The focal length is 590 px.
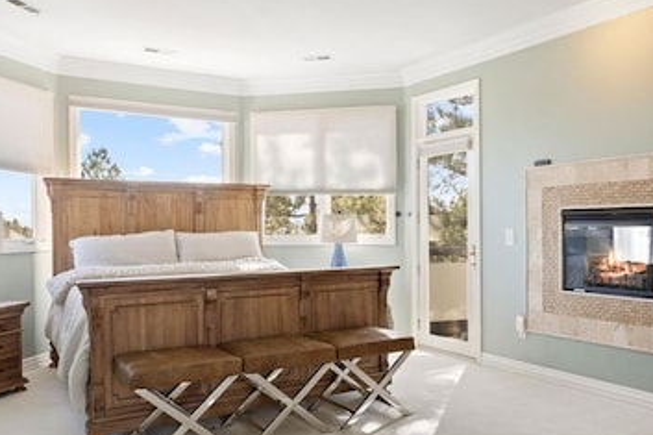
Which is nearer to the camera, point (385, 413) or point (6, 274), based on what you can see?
point (385, 413)

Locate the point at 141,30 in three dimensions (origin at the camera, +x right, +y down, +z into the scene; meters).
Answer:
(-1.53, -1.55, 5.00)

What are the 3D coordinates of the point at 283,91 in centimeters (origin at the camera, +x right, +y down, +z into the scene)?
(-47, -140, 660)

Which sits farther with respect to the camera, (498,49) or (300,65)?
(300,65)

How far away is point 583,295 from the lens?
14.1ft

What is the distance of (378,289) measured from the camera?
422 cm

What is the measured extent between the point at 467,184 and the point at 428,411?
7.90ft

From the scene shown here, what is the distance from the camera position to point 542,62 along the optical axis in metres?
4.69

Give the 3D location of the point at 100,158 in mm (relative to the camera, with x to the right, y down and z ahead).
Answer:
(-2262, -590, 6008)

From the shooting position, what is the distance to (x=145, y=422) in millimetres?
3256

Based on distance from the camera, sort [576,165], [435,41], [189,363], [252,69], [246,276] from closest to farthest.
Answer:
[189,363] < [246,276] < [576,165] < [435,41] < [252,69]

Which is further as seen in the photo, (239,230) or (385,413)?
(239,230)

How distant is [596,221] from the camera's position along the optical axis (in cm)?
422

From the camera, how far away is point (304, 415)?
342cm

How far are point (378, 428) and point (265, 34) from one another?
10.9ft

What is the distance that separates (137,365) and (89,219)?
2.94m

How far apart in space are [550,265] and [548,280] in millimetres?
120

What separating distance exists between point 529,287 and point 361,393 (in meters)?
1.73

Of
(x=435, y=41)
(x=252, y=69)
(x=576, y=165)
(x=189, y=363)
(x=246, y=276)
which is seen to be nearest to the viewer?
(x=189, y=363)

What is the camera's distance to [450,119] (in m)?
5.73

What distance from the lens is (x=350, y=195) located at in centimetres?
645

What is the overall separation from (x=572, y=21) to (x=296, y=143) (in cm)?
308

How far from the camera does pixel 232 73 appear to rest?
20.8 ft
